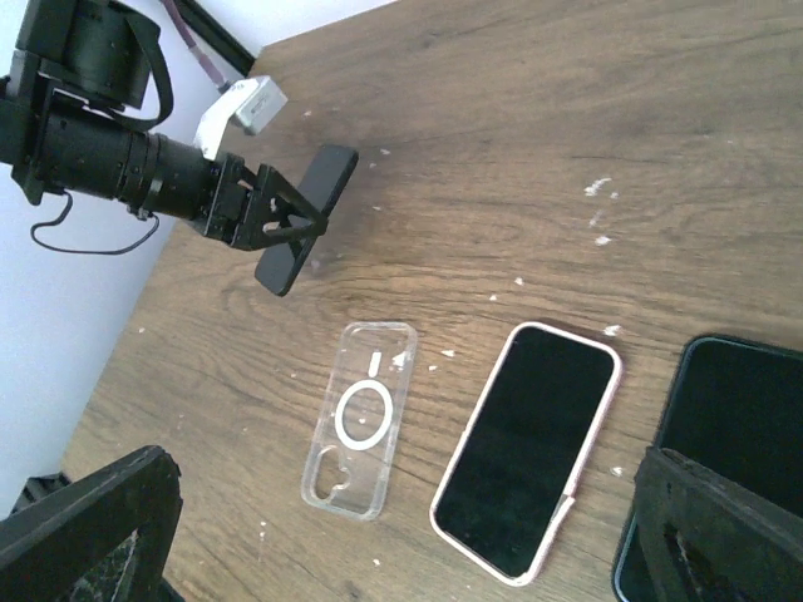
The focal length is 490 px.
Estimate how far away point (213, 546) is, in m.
0.435
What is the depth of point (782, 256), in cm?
27.3
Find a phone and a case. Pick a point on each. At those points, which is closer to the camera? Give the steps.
Phone: at (503, 501), depth ≈ 29.6 cm
Case: at (366, 391), depth ≈ 40.3 cm
Comparison: 29.6 < 40.3
Closer: phone
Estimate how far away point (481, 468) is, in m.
0.312
